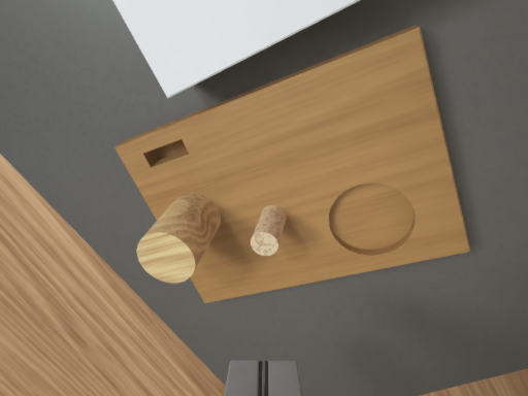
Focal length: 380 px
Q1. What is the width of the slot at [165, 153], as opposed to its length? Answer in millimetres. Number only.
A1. 6

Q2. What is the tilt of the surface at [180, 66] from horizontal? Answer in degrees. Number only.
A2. 0

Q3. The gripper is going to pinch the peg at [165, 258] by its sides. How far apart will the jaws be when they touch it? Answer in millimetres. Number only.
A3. 21

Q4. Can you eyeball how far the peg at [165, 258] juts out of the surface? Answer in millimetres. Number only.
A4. 30

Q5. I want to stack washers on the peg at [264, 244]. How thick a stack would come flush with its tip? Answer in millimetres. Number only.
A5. 20

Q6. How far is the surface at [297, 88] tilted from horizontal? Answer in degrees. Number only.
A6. 0

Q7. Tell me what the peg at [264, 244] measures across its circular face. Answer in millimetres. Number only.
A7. 10

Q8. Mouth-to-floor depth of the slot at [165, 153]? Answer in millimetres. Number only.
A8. 9

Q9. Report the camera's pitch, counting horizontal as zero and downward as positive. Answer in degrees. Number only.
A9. 60

